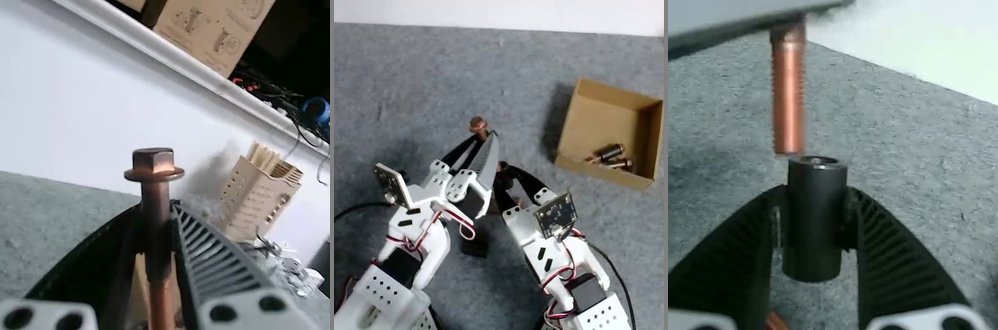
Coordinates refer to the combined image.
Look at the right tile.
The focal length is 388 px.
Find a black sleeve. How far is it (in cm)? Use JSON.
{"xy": [814, 214], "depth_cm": 11.9}
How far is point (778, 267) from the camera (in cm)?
24.0
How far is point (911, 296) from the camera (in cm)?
8.3
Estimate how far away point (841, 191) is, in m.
0.123
